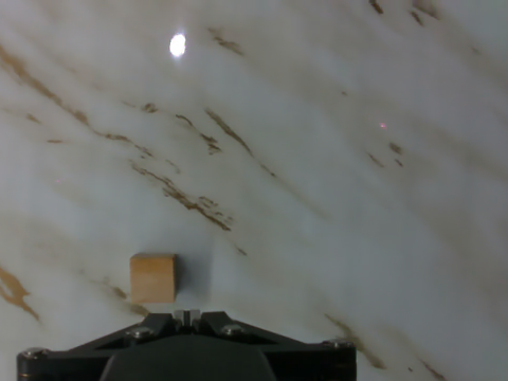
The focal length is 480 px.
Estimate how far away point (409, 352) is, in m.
0.340
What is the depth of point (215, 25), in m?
0.354
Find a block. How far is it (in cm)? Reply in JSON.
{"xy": [151, 266], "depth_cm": 32.2}
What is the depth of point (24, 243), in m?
0.354
